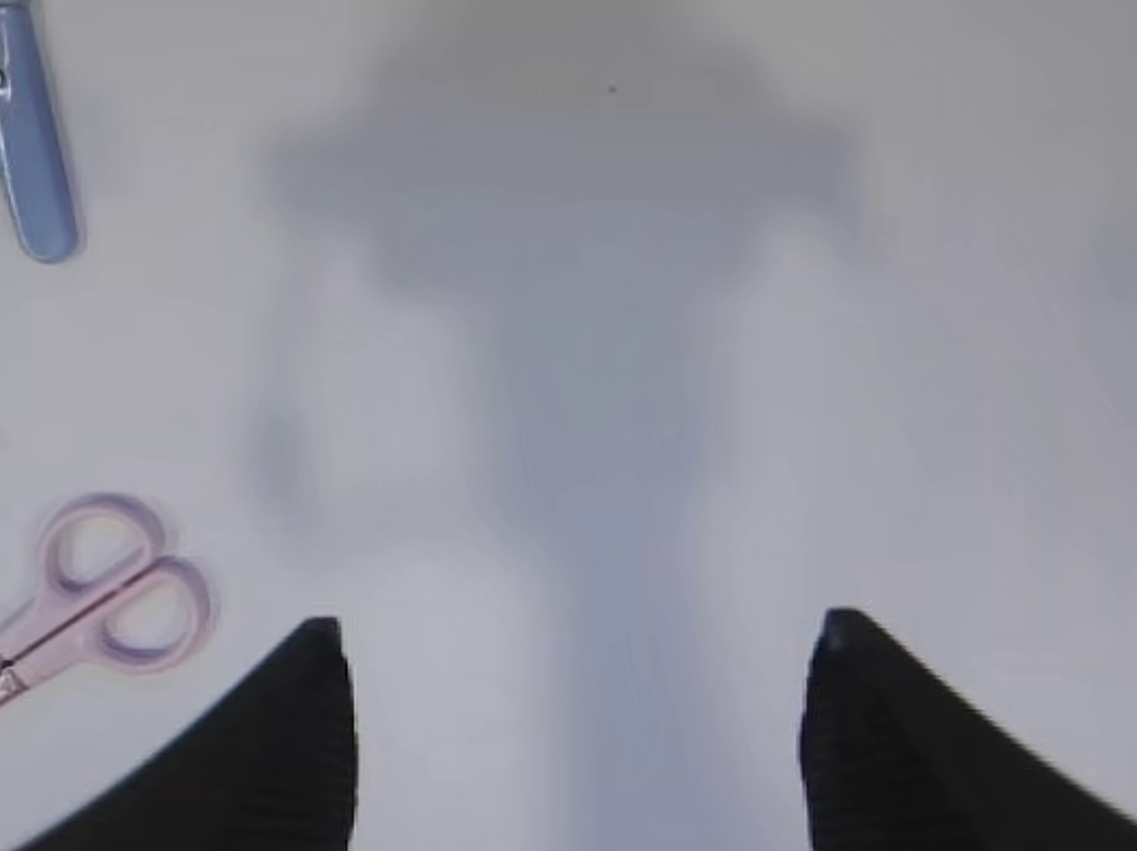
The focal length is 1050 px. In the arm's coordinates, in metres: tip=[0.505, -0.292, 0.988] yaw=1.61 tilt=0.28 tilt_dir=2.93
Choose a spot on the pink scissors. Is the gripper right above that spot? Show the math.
Pink scissors: at (46, 624)
Spot straight below the gripper: (516, 408)
Error right in the picture ~ -0.134 m
Error up in the picture ~ -0.060 m
Picture right, in the arm's axes = (cos(yaw), sin(yaw)) = (cos(1.61), sin(1.61)) = (-0.039, 0.999)
Picture up, in the arm's axes = (-sin(yaw), cos(yaw)) = (-0.999, -0.039)
Move = error right * picture right + error up * picture up = -0.134 * (-0.039, 0.999) + (-0.060) * (-0.999, -0.039) = (0.065, -0.132) m
New position = tip + move = (0.505, -0.292) + (0.065, -0.132) = (0.570, -0.424) m
Length of the move = sqrt(0.065**2 + (-0.132)**2) = 0.147 m
Lined up (within 0.02 m)? 0.147 >= 0.02, so no
